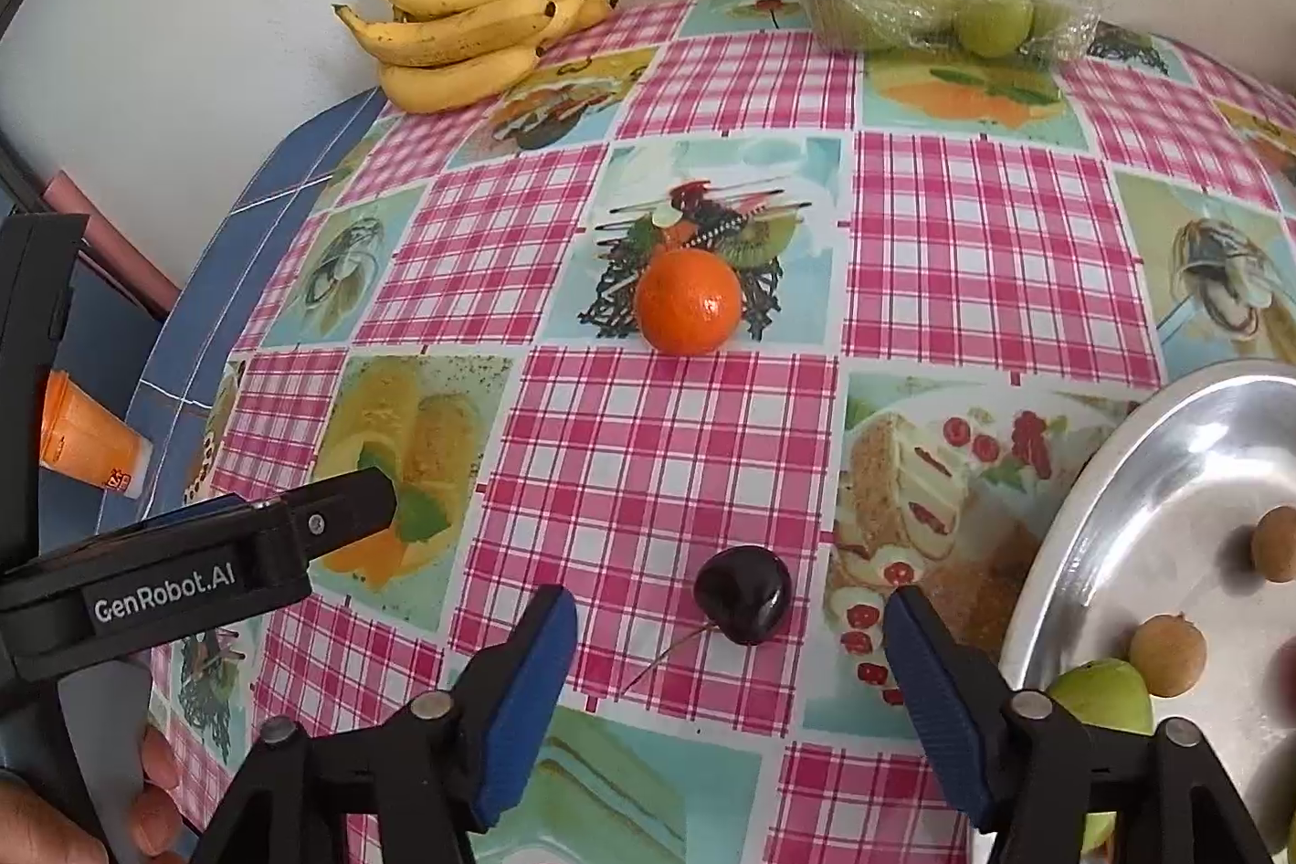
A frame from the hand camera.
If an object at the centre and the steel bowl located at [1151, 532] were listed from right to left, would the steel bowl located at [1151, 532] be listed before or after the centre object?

Before.

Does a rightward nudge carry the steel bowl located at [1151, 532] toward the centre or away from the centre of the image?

Away from the centre.

